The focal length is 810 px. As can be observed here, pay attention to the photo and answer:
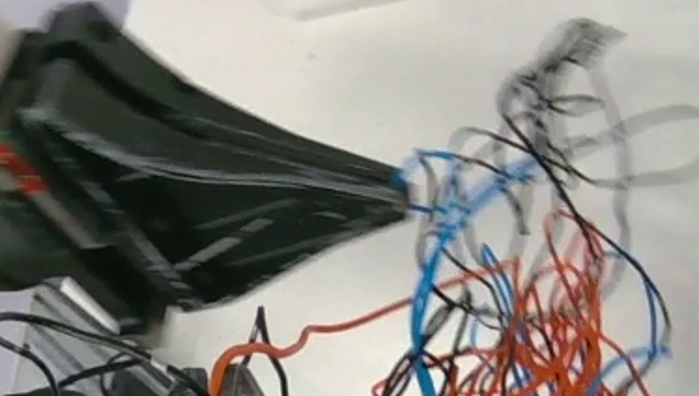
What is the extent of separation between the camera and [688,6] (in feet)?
1.314

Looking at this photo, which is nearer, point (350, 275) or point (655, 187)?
point (655, 187)

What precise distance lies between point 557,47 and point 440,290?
14.1 cm

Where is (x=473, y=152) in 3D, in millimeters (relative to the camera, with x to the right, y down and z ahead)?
(65, -25, 469)

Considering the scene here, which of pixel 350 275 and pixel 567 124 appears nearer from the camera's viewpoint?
pixel 567 124

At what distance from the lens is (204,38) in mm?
682

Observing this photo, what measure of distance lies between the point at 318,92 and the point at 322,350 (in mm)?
177

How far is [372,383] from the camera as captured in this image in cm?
49.2

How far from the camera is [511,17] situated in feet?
1.535

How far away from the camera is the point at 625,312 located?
394mm

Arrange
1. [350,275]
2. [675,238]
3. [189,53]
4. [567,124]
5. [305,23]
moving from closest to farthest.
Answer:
[675,238] → [567,124] → [350,275] → [305,23] → [189,53]

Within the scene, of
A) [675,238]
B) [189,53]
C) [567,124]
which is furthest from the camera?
[189,53]

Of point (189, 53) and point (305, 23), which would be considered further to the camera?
point (189, 53)

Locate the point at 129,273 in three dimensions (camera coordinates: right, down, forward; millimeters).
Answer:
(-75, 25, 263)

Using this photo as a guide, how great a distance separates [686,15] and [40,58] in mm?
295

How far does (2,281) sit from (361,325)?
276 mm

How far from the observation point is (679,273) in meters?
0.382

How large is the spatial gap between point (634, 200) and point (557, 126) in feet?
0.189

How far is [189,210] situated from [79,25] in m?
0.066

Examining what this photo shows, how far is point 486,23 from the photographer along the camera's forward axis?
0.478 m

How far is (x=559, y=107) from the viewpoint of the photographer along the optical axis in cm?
43.8

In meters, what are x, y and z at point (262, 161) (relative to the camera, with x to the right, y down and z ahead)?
(-0.029, -0.012, 0.255)

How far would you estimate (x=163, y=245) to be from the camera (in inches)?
10.22
